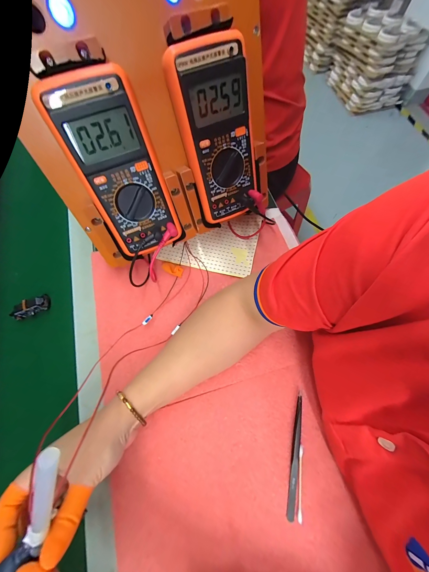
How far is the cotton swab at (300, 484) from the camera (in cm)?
25.2
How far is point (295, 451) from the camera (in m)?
0.262
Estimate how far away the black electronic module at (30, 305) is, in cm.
34.5
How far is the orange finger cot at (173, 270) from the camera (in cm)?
35.6
